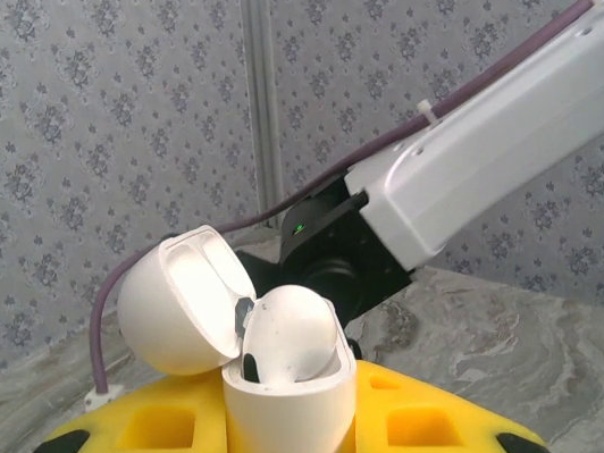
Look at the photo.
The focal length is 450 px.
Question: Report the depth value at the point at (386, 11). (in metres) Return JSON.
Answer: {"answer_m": 0.747}

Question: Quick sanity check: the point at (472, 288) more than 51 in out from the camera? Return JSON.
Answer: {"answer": false}

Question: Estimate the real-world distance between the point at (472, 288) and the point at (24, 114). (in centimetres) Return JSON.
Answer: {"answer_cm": 68.6}

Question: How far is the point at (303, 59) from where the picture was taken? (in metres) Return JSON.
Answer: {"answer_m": 0.863}

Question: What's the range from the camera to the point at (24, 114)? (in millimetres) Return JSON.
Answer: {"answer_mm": 547}

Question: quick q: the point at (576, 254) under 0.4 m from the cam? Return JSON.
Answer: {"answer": false}

